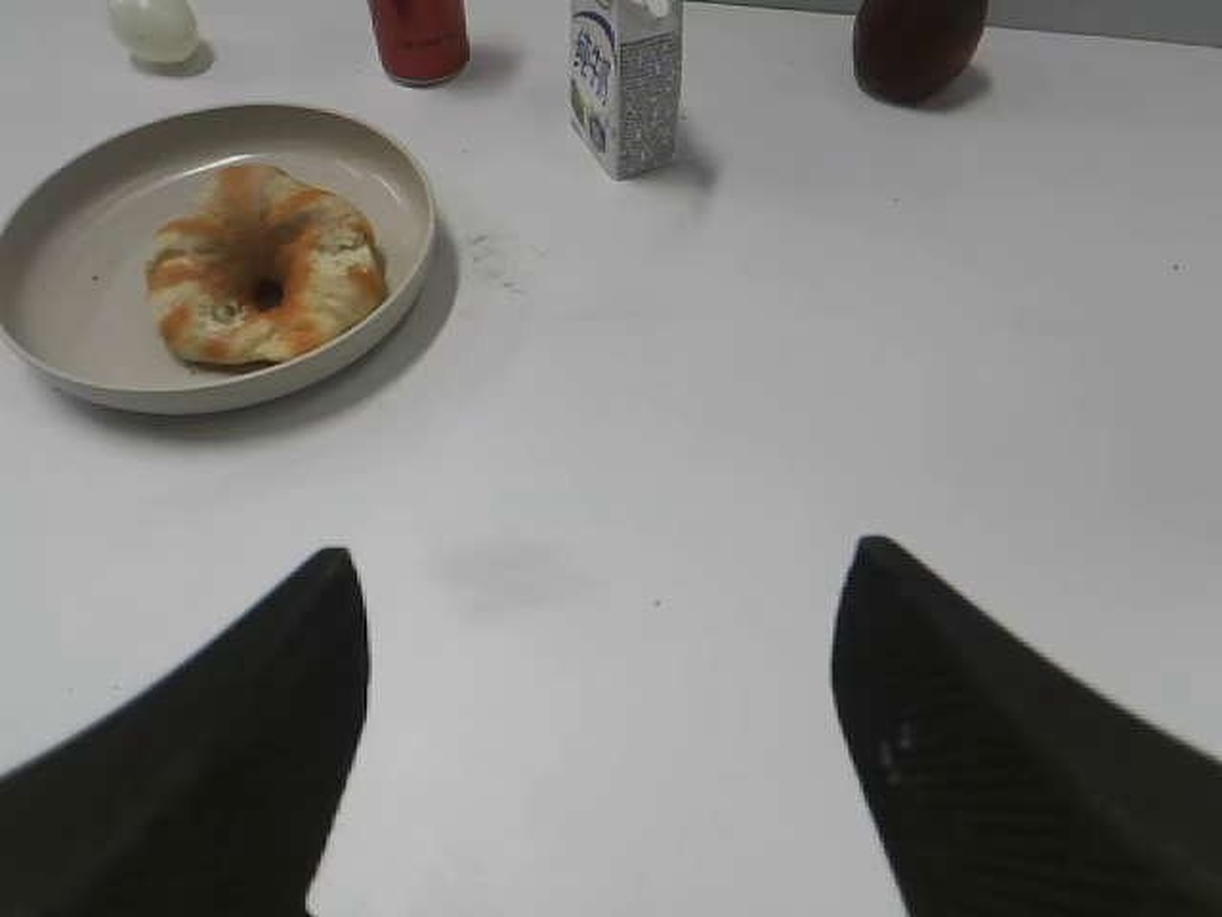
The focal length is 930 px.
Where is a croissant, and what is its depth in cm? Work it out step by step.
Pixel: (264, 260)
Edges: (150, 293), (373, 233)
Size in the image = √((373 − 150)² + (293 − 233)²) = 231 px
True size ≈ 10.2 cm
Distance = focal length × true size ÷ size in the image = 930 × 10.2 ÷ 231 = 41.1 cm
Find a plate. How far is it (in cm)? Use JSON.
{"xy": [77, 213], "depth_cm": 47.9}
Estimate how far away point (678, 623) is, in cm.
34.6
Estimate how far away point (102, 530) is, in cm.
38.6
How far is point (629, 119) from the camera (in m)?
0.481
